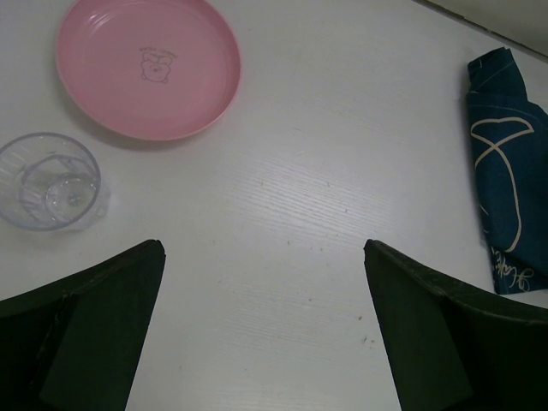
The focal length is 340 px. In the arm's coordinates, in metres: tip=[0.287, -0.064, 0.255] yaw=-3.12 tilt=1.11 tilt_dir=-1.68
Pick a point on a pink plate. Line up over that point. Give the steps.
Pink plate: at (146, 64)
Where the gripper would land: (216, 266)
Error right in the picture ≈ -0.091 m
Error up in the picture ≈ 0.236 m
Picture right, in the arm's axes = (cos(yaw), sin(yaw)) = (cos(-3.12), sin(-3.12)) = (-1.000, -0.022)
Picture up, in the arm's axes = (-sin(yaw), cos(yaw)) = (0.022, -1.000)
Move = error right · picture right + error up · picture up = -0.091 · (-1.000, -0.022) + 0.236 · (0.022, -1.000) = (0.096, -0.234) m
New position = tip + move = (0.287, -0.064) + (0.096, -0.234) = (0.383, -0.298) m
Distance to move = √(0.096² + (-0.234)²) = 0.253 m
Already lined up (within 0.02 m)? 0.253 ≥ 0.02, so no
